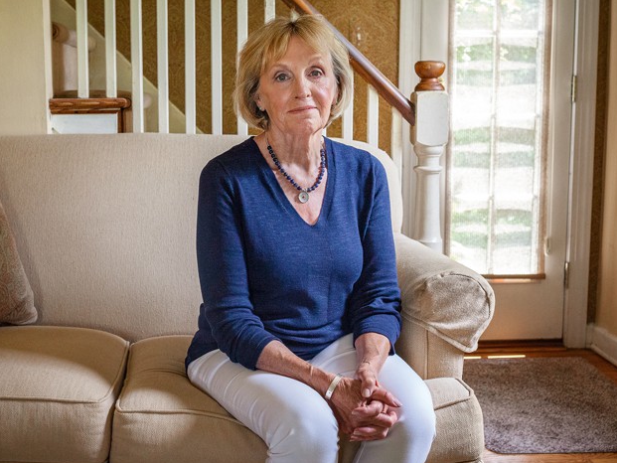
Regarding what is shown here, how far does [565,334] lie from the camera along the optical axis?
345 centimetres

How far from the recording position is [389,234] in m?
1.66

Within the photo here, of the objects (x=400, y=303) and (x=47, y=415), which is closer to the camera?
(x=47, y=415)

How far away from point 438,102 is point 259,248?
1096mm

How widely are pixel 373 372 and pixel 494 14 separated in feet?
7.66

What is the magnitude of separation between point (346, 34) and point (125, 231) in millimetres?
1766

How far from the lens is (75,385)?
4.71ft

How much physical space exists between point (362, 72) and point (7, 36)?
116 cm

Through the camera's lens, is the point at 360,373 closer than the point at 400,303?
Yes

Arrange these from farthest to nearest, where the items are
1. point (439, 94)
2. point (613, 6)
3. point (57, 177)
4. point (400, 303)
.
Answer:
point (613, 6) → point (439, 94) → point (57, 177) → point (400, 303)

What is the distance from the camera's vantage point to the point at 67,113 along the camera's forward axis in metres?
2.49

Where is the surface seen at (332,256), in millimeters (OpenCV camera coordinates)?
(48, 51, 1532)

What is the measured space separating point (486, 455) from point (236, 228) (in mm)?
1220

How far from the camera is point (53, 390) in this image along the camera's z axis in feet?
4.64

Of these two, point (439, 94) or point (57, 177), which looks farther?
point (439, 94)

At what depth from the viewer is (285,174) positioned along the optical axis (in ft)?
5.20

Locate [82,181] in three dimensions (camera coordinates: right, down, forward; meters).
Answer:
(-0.62, -0.14, 2.00)

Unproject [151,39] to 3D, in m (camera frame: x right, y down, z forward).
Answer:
(-0.71, -0.87, 3.30)

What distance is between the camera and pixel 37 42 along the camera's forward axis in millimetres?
2374

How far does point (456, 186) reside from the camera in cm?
337

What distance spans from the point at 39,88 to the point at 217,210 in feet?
4.03

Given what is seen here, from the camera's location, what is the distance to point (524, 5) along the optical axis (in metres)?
3.28

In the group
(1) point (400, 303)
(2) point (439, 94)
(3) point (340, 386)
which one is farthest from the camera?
(2) point (439, 94)
